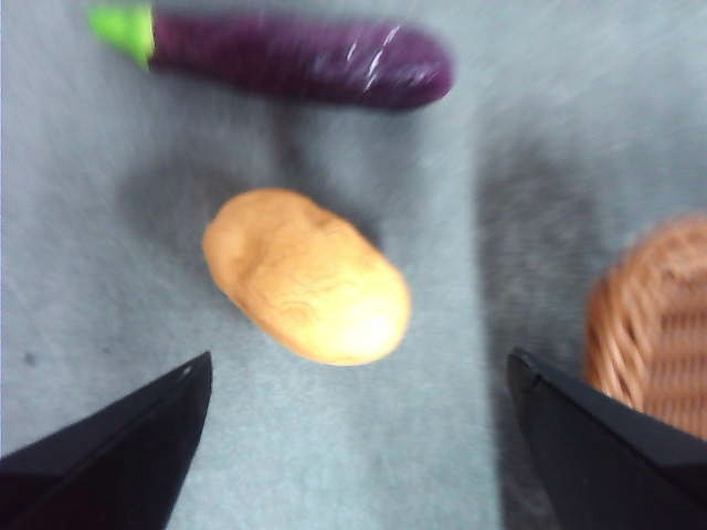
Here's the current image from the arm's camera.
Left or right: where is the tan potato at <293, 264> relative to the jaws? Left.
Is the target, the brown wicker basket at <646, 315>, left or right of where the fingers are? Right.
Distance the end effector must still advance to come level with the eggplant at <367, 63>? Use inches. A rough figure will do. 6 in.
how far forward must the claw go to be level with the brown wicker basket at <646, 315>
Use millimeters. 85 mm.
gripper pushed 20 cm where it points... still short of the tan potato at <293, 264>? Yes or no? No.
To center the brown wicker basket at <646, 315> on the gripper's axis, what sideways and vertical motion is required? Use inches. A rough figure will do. Right 5 in, down 1 in.
